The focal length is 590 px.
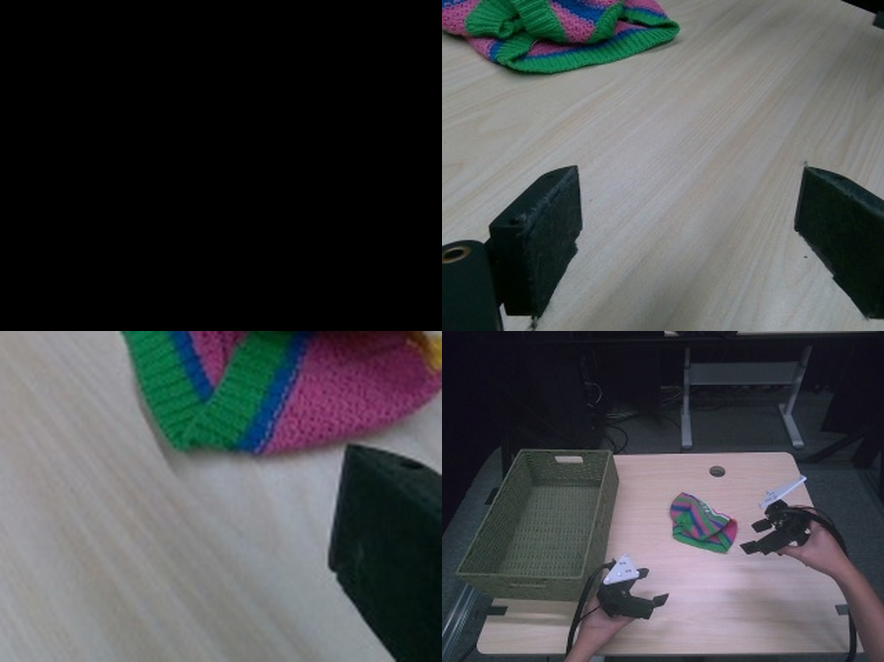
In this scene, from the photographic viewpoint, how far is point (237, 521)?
0.209 meters

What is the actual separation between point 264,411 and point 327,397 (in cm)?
2.1

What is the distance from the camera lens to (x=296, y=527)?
0.210 metres

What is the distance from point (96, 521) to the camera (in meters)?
0.206

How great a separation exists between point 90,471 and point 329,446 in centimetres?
8.4

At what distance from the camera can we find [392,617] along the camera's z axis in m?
0.093

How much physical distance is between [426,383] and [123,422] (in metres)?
0.102

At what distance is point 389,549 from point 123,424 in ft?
0.456

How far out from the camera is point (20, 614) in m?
0.197

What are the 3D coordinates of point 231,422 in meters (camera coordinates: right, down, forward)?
(0.003, -0.026, 0.209)

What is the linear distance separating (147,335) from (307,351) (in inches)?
2.27

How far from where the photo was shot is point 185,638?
0.654 ft

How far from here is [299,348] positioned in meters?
0.216

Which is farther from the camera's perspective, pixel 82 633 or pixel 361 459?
pixel 82 633

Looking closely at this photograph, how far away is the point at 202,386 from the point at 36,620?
0.100 m

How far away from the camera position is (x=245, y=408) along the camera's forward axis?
0.689 feet

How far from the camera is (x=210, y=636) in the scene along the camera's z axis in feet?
0.656

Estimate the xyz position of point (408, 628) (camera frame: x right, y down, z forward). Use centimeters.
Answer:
(2.4, 1.7, 9.0)

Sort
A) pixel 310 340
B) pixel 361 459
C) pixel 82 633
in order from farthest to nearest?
1. pixel 310 340
2. pixel 82 633
3. pixel 361 459

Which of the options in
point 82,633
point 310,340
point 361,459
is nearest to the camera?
point 361,459

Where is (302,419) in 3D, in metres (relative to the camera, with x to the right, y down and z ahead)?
(0.026, -0.026, 0.209)
